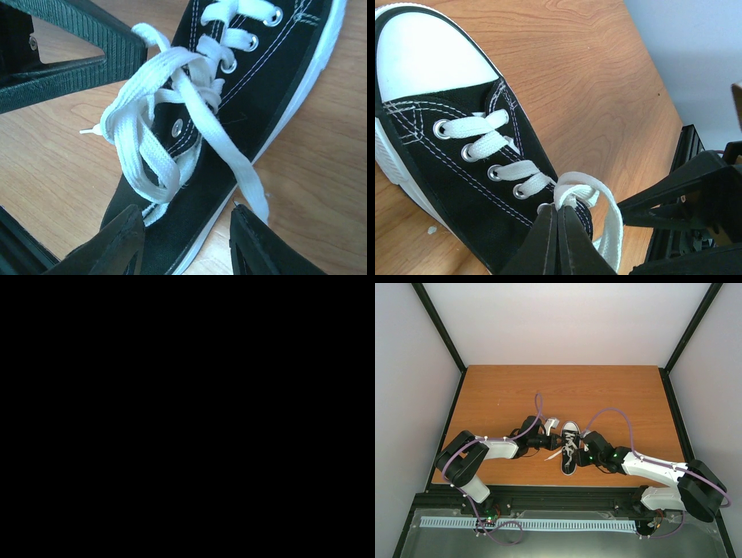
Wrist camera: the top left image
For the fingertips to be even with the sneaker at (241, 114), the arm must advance 47 mm.
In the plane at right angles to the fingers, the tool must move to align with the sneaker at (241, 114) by 30 mm right and 29 mm up.
